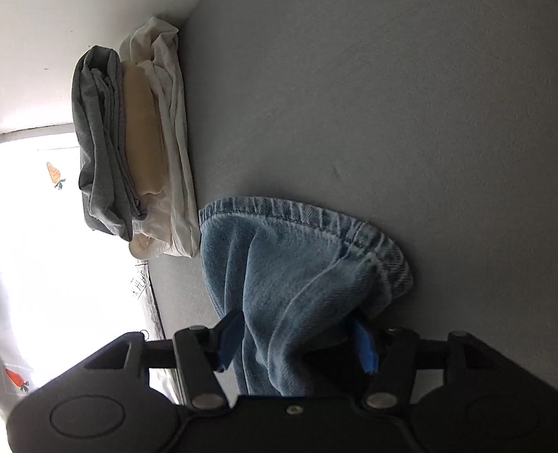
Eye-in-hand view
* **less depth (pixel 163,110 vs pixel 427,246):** Pixel 427,246.
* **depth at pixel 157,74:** 32.5 cm.
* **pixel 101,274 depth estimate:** 60.8 cm.
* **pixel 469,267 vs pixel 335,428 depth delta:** 4.4 cm.
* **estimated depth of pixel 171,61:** 32.0 cm.
